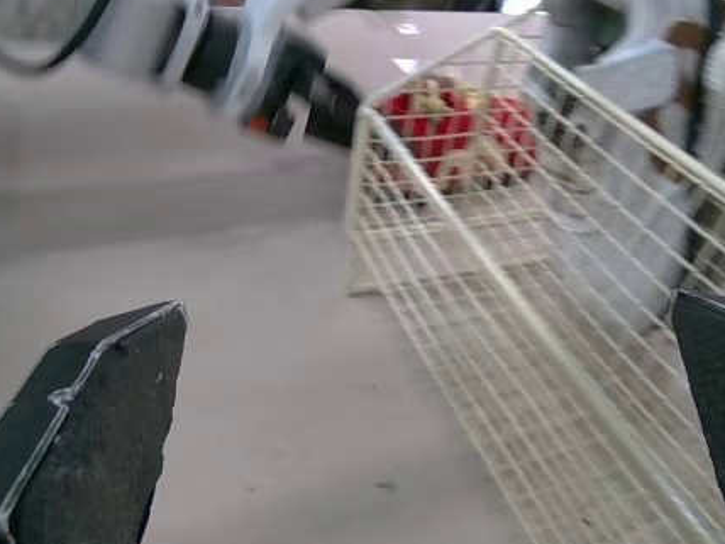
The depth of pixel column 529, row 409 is 0.31 metres.
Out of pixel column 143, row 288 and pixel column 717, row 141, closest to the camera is pixel column 717, row 141.
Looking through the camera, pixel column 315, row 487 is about 0.27 metres away.
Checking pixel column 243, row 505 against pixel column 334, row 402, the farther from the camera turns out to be pixel column 334, row 402.
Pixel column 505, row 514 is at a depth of 0.27 metres.
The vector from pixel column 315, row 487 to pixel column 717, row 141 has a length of 0.21 metres.
